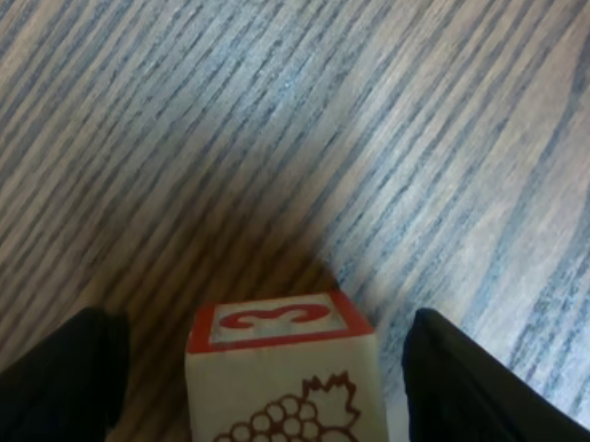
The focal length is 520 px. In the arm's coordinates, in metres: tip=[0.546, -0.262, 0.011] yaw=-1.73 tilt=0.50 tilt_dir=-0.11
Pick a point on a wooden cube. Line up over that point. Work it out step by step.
Wooden cube: at (282, 375)
Spot straight below the gripper: (241, 338)
Error right in the image ≈ 0.007 m
Error up in the image ≈ 0.000 m
Image right, in the arm's axes = (cos(yaw), sin(yaw)) = (cos(-1.73), sin(-1.73)) = (-0.159, -0.987)
Image up, in the arm's axes = (-sin(yaw), cos(yaw)) = (0.987, -0.159)
Move = error right × image right + error up × image up = 0.007 × (-0.159, -0.987) + 0.000 × (0.987, -0.159) = (-0.001, -0.007) m
New position = tip + move = (0.546, -0.262) + (-0.001, -0.007) = (0.545, -0.269) m
Length of the move = √((-0.001)² + (-0.007)²) = 0.007 m
Already lined up (within 0.02 m)? 0.007 < 0.02, so yes
